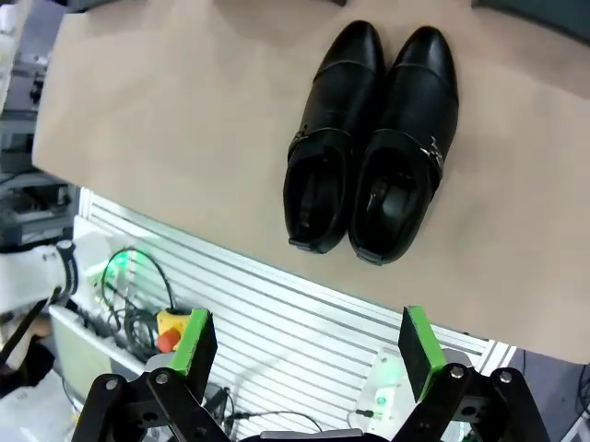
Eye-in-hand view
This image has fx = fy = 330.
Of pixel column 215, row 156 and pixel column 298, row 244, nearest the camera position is pixel column 298, row 244.
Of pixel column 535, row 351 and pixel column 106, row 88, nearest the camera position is pixel column 535, row 351.
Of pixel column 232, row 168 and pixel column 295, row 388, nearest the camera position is pixel column 232, row 168.
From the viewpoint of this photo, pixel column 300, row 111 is 40 cm away.
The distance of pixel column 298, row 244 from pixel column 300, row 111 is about 18 cm.
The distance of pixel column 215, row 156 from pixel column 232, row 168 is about 3 cm.
